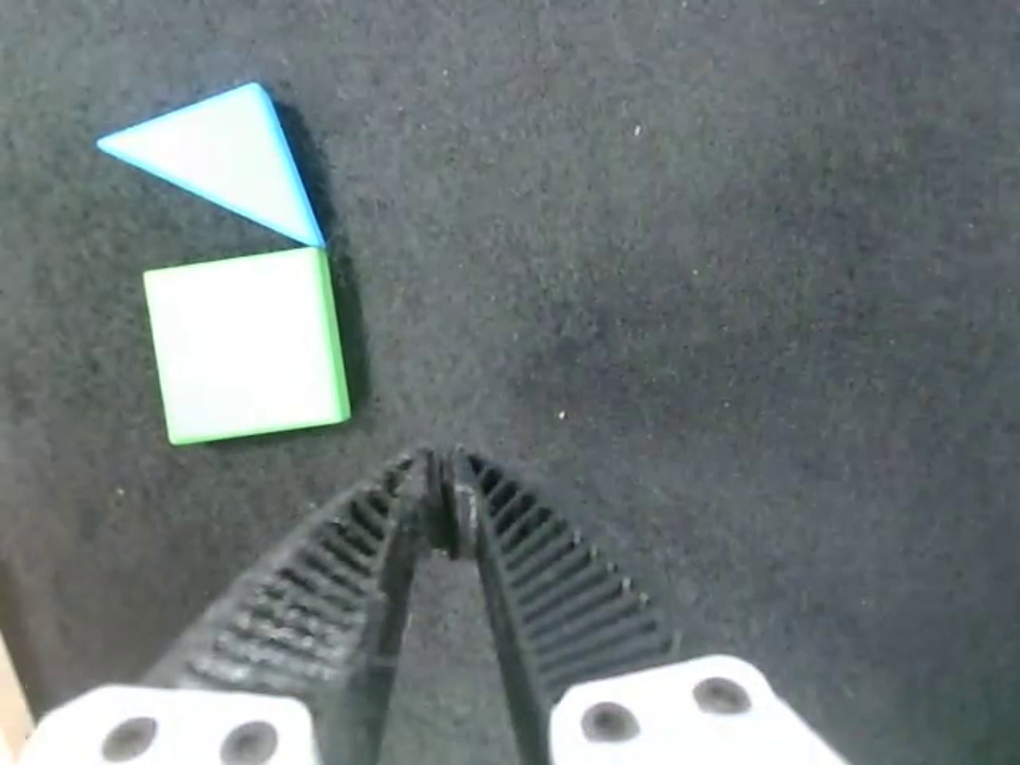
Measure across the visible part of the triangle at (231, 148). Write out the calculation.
Actual span ≈ 2.4 cm
Endpoints: (208, 199), (261, 85)
Apparent span = √((261 - 208)² + (199 - 85)²) = 126 px
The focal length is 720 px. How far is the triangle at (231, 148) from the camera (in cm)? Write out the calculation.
Distance from the camera = focal length · actual span / apparent span = 720 · 2.4 / 126 = 13.7 cm
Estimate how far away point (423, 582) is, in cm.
15.3
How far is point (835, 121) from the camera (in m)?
0.144
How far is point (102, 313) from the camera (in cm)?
15.3
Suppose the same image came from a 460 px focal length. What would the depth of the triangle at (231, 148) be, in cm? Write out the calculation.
Distance from the camera = focal length · actual span / apparent span = 460 · 2.4 / 126 = 8.8 cm
